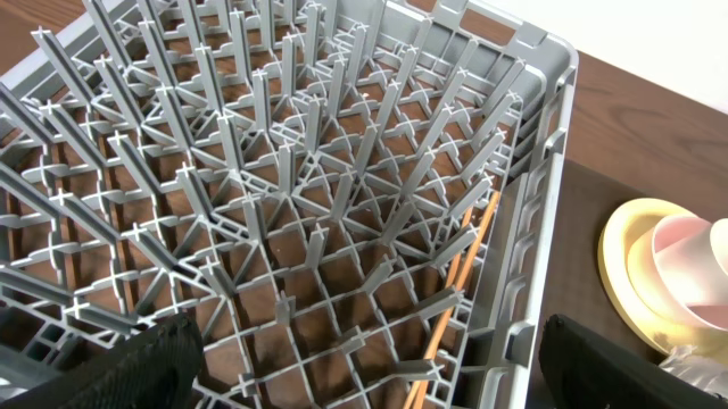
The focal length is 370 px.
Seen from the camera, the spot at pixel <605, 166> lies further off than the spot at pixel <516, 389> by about 23.0 cm.
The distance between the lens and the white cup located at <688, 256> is 33.8 cm.
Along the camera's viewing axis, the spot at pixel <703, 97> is 55.5 cm out.
